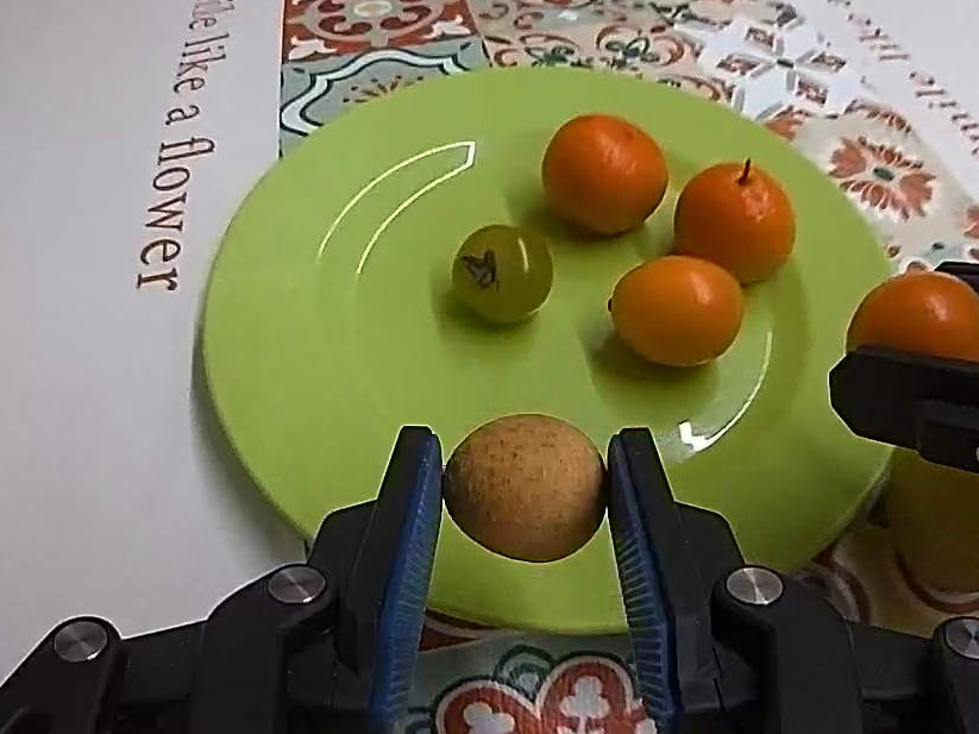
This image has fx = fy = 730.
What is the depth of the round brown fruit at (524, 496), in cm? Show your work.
Physical span ≈ 2.4 cm
Endpoints: (524, 414), (524, 562)
Apparent span = 562 − 414 = 148 px
Depth = focal length × physical span / apparent span = 730 × 2.4 / 148 = 11.8 cm
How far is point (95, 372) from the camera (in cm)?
21.1
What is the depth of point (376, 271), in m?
0.235
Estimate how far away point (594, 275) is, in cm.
24.0
